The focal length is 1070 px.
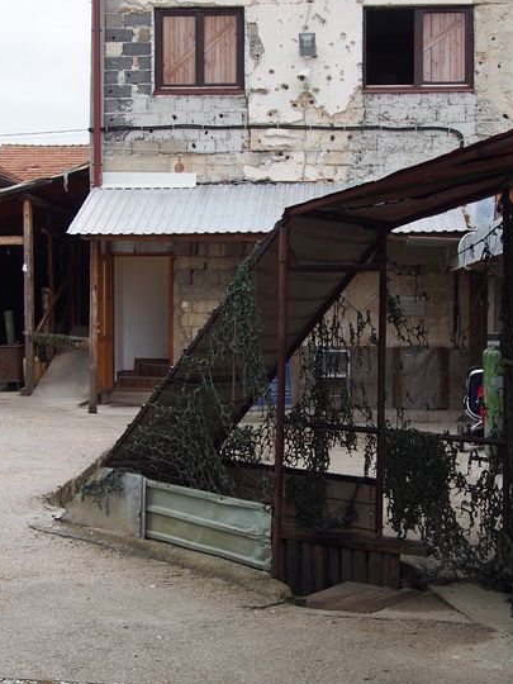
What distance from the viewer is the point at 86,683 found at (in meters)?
4.72

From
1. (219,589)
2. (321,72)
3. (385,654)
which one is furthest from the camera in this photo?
(321,72)

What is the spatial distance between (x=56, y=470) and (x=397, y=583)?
410 centimetres

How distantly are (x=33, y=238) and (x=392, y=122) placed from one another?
6.56m

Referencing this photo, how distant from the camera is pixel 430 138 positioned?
15.5 meters

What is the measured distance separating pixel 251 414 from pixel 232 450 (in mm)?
7142

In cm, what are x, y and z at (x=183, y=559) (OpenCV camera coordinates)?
(-47, 140, 694)

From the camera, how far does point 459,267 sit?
46.5ft

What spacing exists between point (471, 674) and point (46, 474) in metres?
5.87

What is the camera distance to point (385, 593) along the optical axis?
6.73 meters

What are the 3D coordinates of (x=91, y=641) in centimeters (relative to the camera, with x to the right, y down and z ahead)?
(-81, 148, 532)

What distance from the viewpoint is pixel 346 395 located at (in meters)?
7.77

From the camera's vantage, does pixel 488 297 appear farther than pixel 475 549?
Yes

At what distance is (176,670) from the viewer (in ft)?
16.1

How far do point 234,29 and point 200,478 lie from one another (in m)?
10.0

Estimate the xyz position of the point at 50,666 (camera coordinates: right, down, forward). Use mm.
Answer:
(-943, 1484, 4919)

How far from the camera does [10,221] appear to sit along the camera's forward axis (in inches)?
752

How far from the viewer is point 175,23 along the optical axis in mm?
15817

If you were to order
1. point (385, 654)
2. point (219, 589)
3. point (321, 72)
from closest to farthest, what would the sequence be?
point (385, 654) < point (219, 589) < point (321, 72)

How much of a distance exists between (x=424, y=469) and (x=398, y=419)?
0.56 m

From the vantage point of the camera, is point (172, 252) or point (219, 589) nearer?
point (219, 589)

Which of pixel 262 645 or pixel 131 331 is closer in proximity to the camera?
pixel 262 645

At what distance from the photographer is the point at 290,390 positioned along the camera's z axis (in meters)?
15.8
